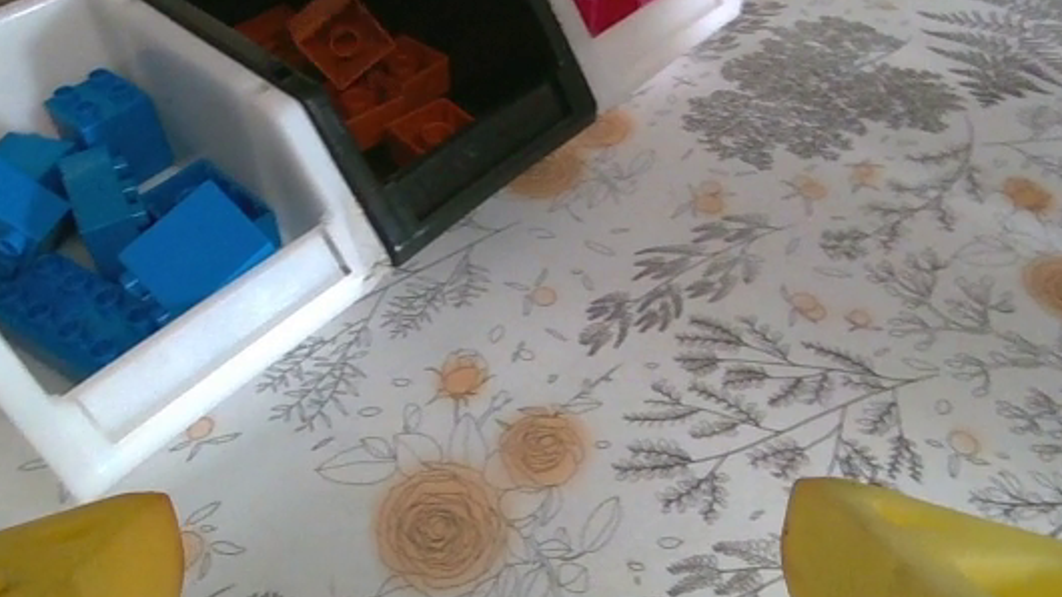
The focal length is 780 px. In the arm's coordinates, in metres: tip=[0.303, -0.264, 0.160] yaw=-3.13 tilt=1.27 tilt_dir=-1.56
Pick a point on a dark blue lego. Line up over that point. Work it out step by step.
Dark blue lego: at (105, 109)
Spot straight below the gripper: below the picture
Error right in the picture ≈ -0.152 m
Error up in the picture ≈ 0.229 m
Picture right, in the arm's axes = (cos(yaw), sin(yaw)) = (cos(-3.13), sin(-3.13)) = (-1.000, -0.012)
Picture up, in the arm's axes = (-sin(yaw), cos(yaw)) = (0.012, -1.000)
Move = error right × picture right + error up × picture up = -0.152 × (-1.000, -0.012) + 0.229 × (0.012, -1.000) = (0.155, -0.227) m
New position = tip + move = (0.303, -0.264) + (0.155, -0.227) = (0.458, -0.491) m
Distance to move = √(0.155² + (-0.227)²) = 0.275 m
Lined up before the move (within 0.02 m)? 0.275 ≥ 0.02, so no
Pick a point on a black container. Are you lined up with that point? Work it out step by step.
Black container: at (473, 7)
Spot straight below the gripper: below the picture
Error right in the picture ≈ 0.002 m
Error up in the picture ≈ 0.274 m
Picture right, in the arm's axes = (cos(yaw), sin(yaw)) = (cos(-3.13), sin(-3.13)) = (-1.000, -0.012)
Picture up, in the arm's axes = (-sin(yaw), cos(yaw)) = (0.012, -1.000)
Move = error right × picture right + error up × picture up = 0.002 × (-1.000, -0.012) + 0.274 × (0.012, -1.000) = (0.001, -0.274) m
New position = tip + move = (0.303, -0.264) + (0.001, -0.274) = (0.304, -0.538) m
Distance to move = √(0.001² + (-0.274)²) = 0.274 m
Lined up (within 0.02 m)? 0.274 ≥ 0.02, so no
